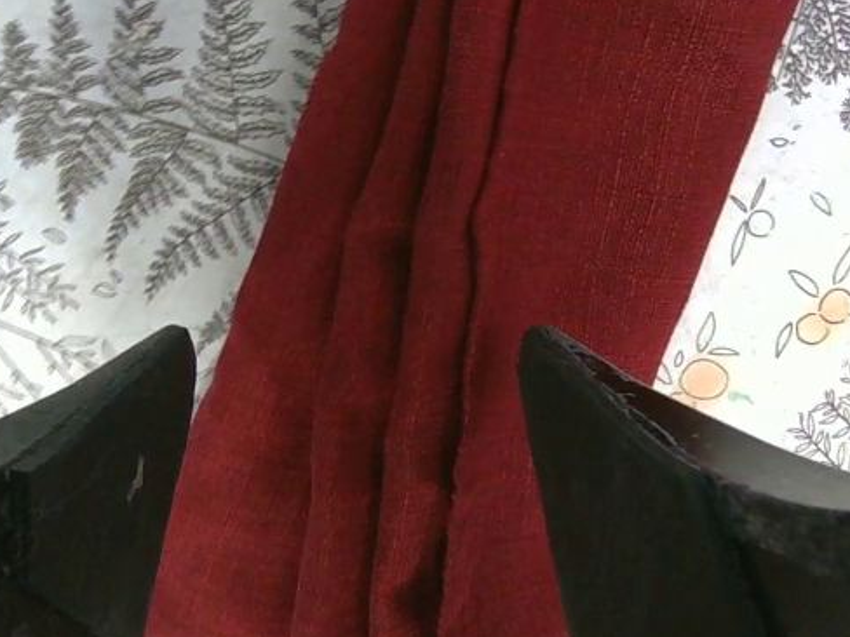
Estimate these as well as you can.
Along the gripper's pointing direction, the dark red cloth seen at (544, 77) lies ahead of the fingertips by 4.1cm.
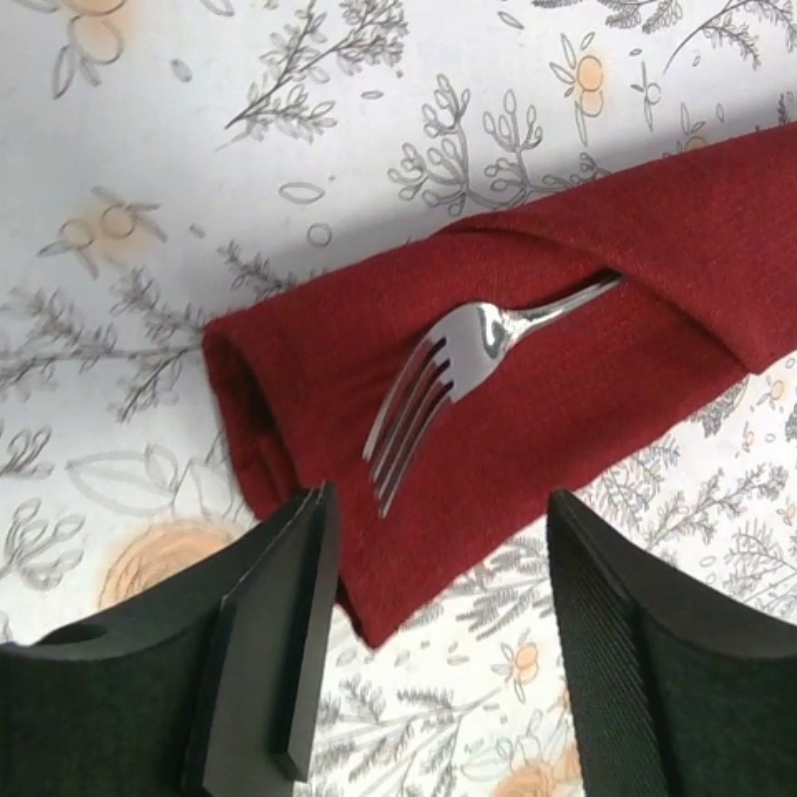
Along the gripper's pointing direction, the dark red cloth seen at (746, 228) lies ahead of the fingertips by 11.1cm.
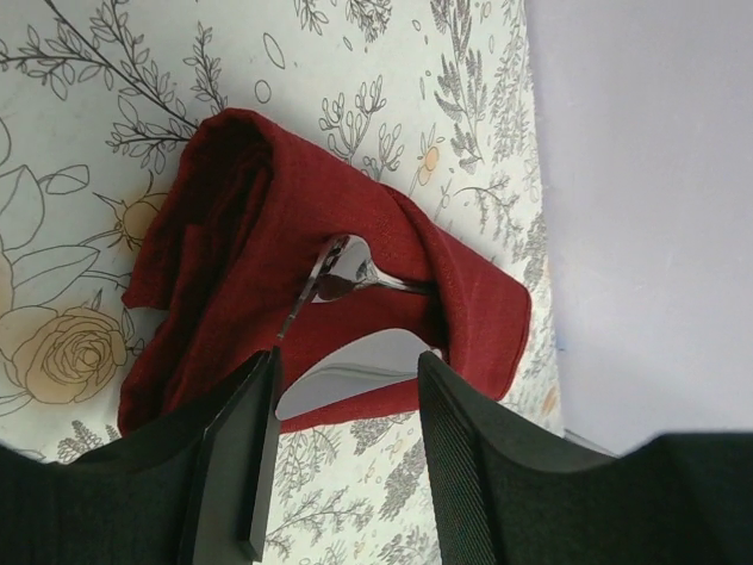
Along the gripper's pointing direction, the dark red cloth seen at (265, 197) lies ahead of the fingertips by 2.0cm.
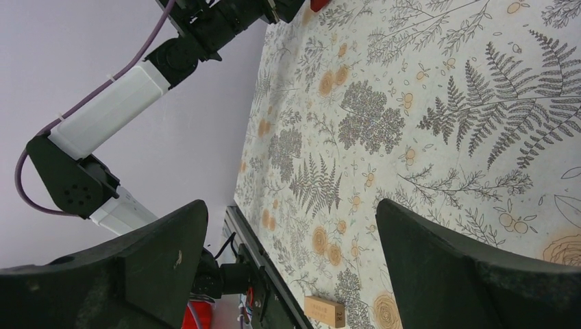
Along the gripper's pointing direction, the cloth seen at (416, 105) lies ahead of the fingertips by 15.5cm.
